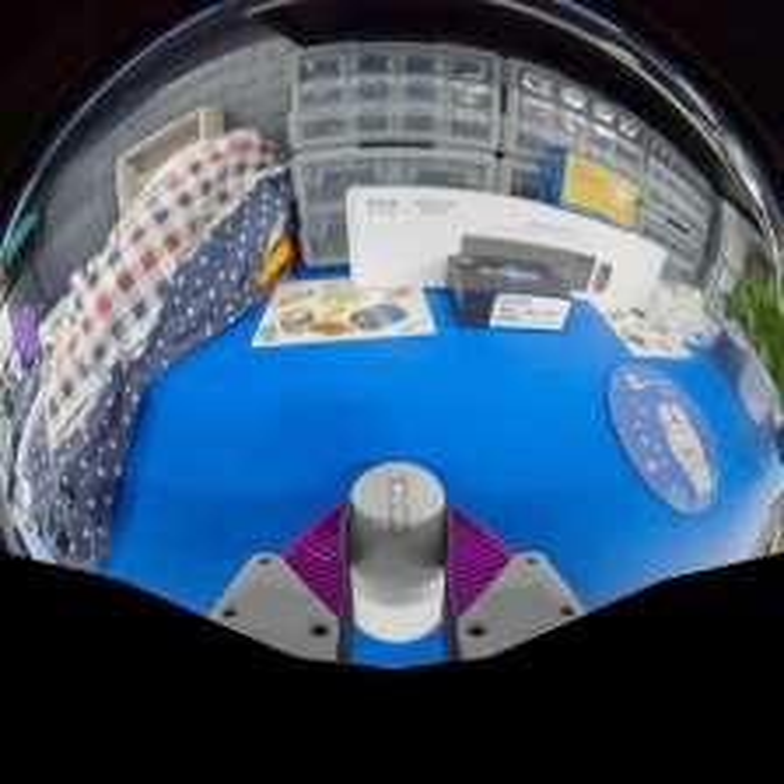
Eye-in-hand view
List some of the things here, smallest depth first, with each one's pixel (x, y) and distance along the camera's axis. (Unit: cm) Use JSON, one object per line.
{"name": "blue and yellow box", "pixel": [572, 183], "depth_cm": 27.0}
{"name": "black box", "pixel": [484, 292], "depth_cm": 30.5}
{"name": "gray plastic drawer cabinet", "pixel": [519, 176], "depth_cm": 32.4}
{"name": "gray plastic drawer cabinet", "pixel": [320, 180], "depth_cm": 33.4}
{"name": "sticker sheet", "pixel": [638, 337], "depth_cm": 35.2}
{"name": "sticker sheet", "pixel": [302, 309], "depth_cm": 36.6}

